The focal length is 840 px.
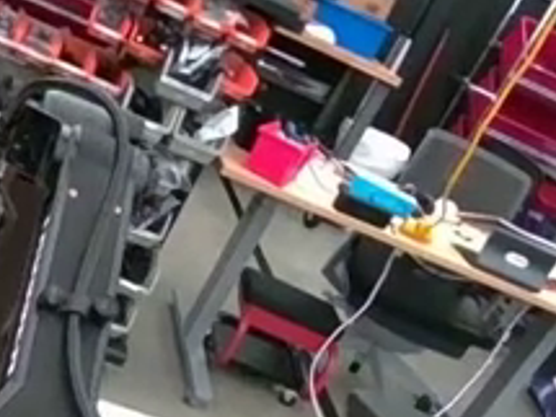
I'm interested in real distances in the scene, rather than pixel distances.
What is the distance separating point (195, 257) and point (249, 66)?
59.21 inches

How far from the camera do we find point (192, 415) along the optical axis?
2.581 metres

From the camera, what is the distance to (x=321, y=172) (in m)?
2.667

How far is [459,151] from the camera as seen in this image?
324.7cm

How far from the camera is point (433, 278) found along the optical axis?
311.4 cm

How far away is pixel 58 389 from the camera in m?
0.343

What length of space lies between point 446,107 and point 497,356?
239.3 cm

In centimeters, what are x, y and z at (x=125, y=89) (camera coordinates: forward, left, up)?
(221.8, 40.8, 31.5)

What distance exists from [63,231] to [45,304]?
4.0cm

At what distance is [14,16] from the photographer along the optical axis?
216.1cm

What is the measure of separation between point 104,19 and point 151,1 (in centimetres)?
13.1

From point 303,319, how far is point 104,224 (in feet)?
8.319

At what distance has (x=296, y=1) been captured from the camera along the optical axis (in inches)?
92.62

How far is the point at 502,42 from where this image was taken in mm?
5340

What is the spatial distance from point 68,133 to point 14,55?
1884mm

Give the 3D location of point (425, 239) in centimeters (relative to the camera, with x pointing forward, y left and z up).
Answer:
(263.5, -41.4, -9.8)

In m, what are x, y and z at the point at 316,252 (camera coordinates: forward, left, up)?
(4.274, -0.167, -0.223)

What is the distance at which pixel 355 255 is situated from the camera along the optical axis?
3.203 metres
